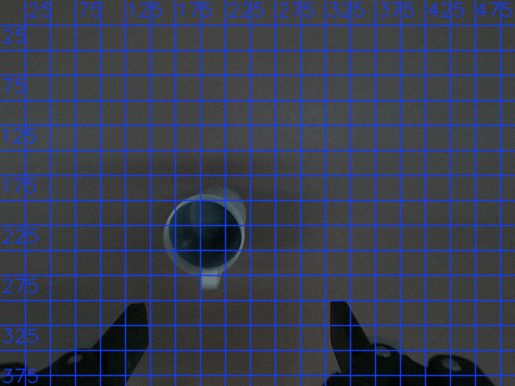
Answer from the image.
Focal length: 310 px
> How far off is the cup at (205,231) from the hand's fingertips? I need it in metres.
It measures 0.247 m.
